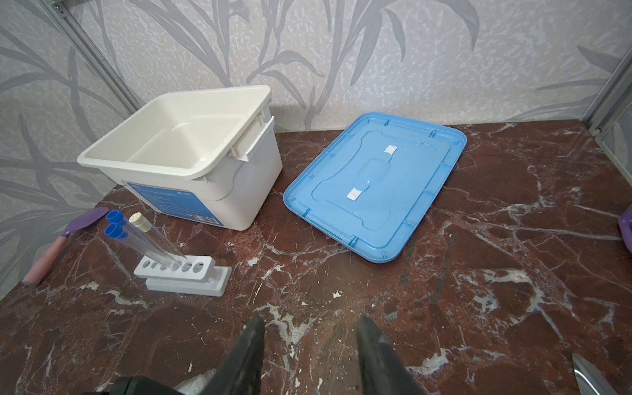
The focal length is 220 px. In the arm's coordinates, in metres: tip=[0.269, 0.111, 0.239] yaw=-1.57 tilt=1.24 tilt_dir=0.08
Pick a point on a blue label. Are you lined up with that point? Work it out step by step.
Blue label: at (178, 203)
Going straight down, the gripper lands at: (352, 389)
Offset right in the picture ~ -0.279 m
Offset up in the picture ~ 0.256 m
Picture right, in the arm's axes = (cos(yaw), sin(yaw)) = (cos(-1.57), sin(-1.57)) = (0.001, -1.000)
Picture up, in the arm's axes = (-sin(yaw), cos(yaw)) = (1.000, 0.001)
Move = offset right * picture right + offset up * picture up = -0.279 * (0.001, -1.000) + 0.256 * (1.000, 0.001) = (0.256, 0.279) m
Target = tip + move = (0.269, 0.111) + (0.256, 0.279) = (0.525, 0.390) m
Length of the move = sqrt(0.256**2 + 0.279**2) = 0.379 m
Lined up (within 0.02 m)? 0.379 >= 0.02, so no
